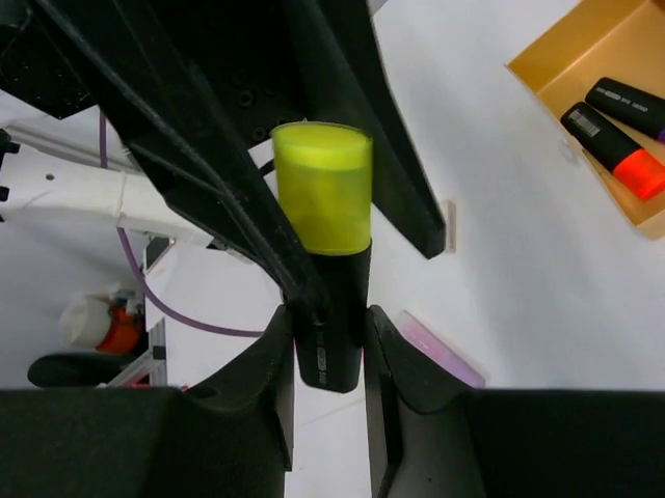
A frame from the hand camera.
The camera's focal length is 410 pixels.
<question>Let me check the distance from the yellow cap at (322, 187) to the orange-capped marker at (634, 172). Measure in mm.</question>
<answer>~314 mm.</answer>
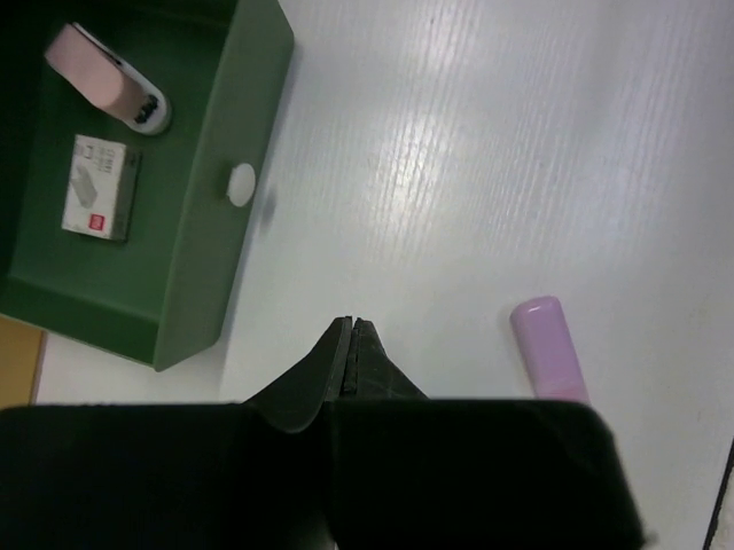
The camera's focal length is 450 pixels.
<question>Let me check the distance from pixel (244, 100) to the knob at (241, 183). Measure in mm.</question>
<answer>~39 mm.</answer>
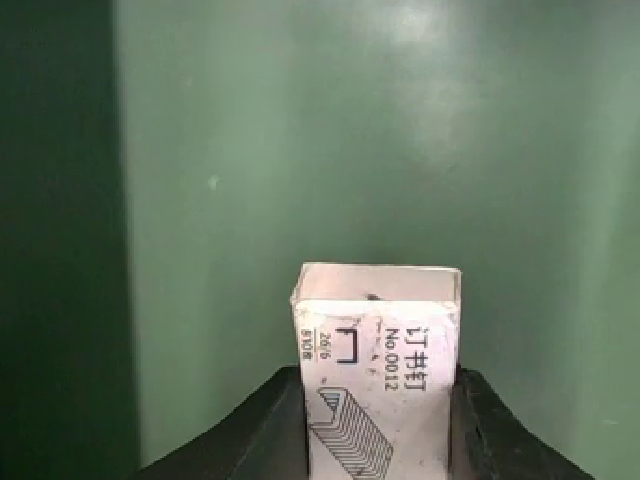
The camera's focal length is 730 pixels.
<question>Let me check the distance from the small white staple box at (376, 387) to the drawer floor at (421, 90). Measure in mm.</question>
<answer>~63 mm.</answer>
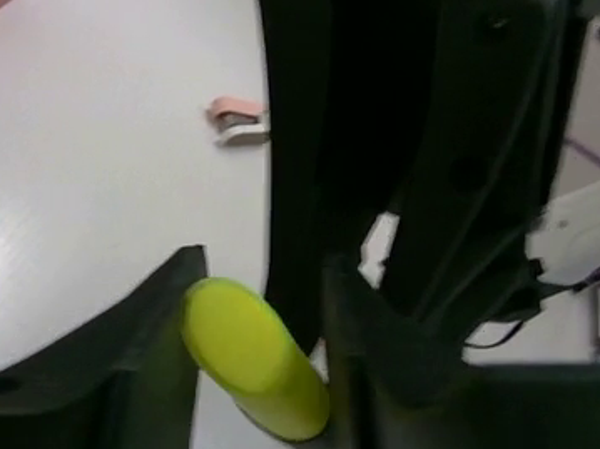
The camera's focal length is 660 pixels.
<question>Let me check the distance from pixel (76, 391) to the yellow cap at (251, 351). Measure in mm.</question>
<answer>~49 mm.</answer>
